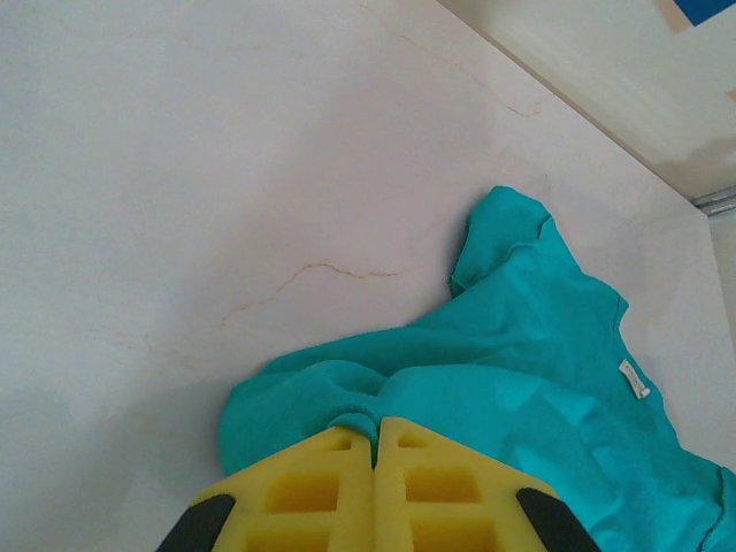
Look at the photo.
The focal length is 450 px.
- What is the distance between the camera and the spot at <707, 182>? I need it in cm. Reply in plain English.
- The estimated depth of the spot at <707, 182> from the camera is 70.8 cm.
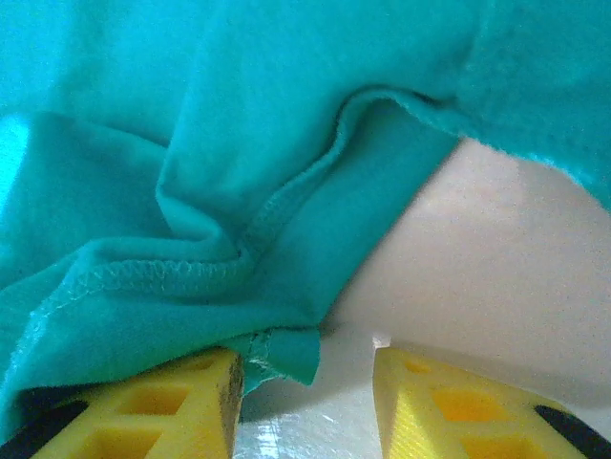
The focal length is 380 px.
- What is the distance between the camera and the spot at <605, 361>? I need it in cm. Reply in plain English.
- The estimated depth of the spot at <605, 361> from the camera is 6.8 cm.
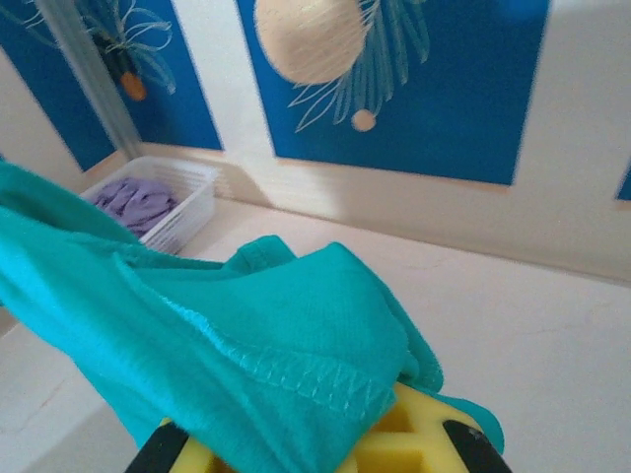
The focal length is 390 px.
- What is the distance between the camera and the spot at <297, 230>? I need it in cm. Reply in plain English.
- The estimated depth of the spot at <297, 230> from the camera is 76.8 cm.
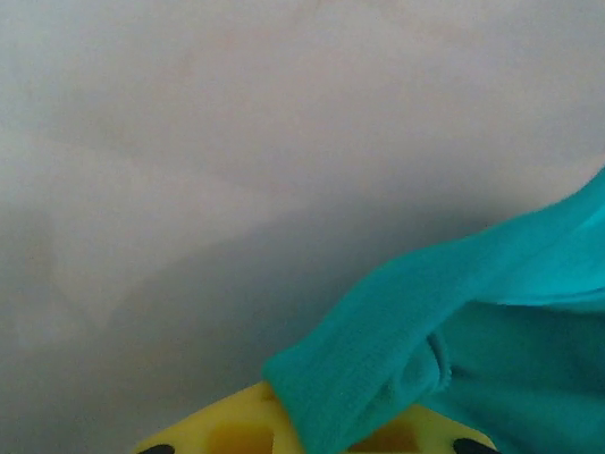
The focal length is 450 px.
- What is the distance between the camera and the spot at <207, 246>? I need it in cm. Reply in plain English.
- The estimated depth of the spot at <207, 246> from the camera is 10.8 cm.
